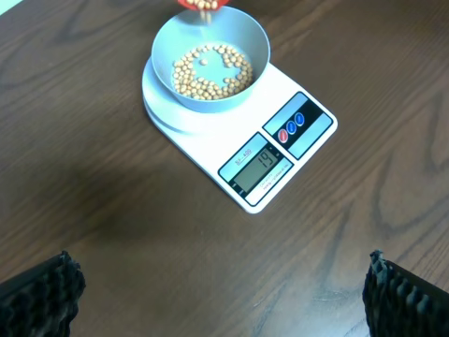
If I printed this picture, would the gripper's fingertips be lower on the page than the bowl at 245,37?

Yes

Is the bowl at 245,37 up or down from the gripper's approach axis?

Up

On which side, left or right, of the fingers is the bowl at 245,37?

Right

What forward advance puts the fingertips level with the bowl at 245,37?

30 centimeters

